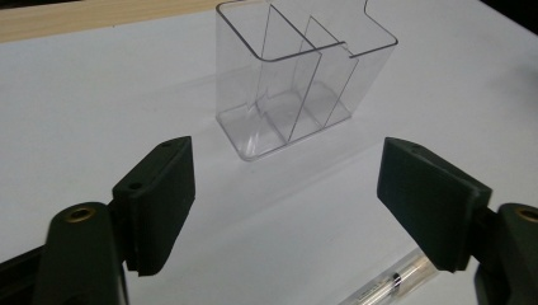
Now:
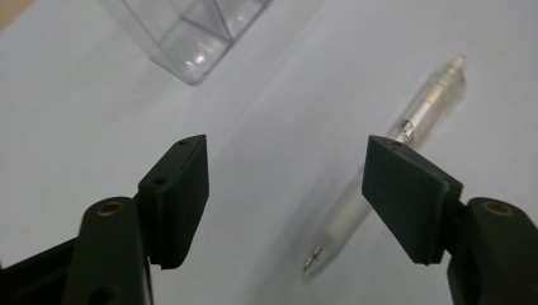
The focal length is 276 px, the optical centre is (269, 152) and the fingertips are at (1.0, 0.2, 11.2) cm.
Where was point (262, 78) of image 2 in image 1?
[299, 182]
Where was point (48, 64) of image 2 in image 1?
[127, 77]
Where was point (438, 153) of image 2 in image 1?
out of view
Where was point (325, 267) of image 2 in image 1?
out of view
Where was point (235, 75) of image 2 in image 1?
[279, 169]
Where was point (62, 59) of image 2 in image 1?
[142, 80]
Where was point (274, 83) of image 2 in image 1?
[308, 191]
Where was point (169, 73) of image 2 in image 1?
[228, 139]
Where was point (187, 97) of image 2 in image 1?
[234, 166]
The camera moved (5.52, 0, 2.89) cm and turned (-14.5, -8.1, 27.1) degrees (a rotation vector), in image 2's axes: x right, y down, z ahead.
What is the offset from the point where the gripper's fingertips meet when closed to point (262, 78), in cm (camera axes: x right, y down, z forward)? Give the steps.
Match in image 1: (299, 182)
Lens distortion: small
Without the rotation = (299, 182) rotated by (14.5, 8.1, -27.1) degrees = (333, 87)
Shift in x = 333 - 262 = 71 px
Pixels from centre = 333 - 269 = 64 px
Depth = (focal length * move right - pixels from centre * move ahead) / shift = (276 * 5.52 - 64 * 2.89) / 71 = (1523.52 - 184.96) / 71 = 1338.56 / 71 = 18.9 cm
Right of the camera = (x - centre x) * depth / focal length = (262 - 269) * 18.9 / 276 = -0.5 cm
Down from the camera = (y - centre y) * depth / focal length = (78 - 152) * 18.9 / 276 = -5.1 cm
From the fingertips = (right, down, depth) - fingertips = (-0.5, -5.1, 18.9) - (1.0, 0.2, 11.2) = (-1.5, -5.3, 7.7) cm
Between the fingers? no
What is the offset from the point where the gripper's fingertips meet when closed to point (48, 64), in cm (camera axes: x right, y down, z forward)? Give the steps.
Match in image 1: (127, 77)
Lens distortion: small
Without the rotation = (127, 77) rotated by (14.5, 8.1, -27.1) degrees = (130, 74)
Shift in x = 130 - 48 = 82 px
Pixels from centre = 130 - 269 = -139 px
Depth = (focal length * move right - pixels from centre * move ahead) / shift = (276 * 5.52 - (-139) * 2.89) / 82 = (1523.52 - (-401.71)) / 82 = 1925.23 / 82 = 23.5 cm
Right of the camera ~ -19.0 cm
Down from the camera ~ -7.6 cm
From the fingertips = (right, down, depth) - fingertips = (-19.0, -7.6, 23.5) - (1.0, 0.2, 11.2) = (-20.0, -7.8, 12.3) cm
Between the fingers? no
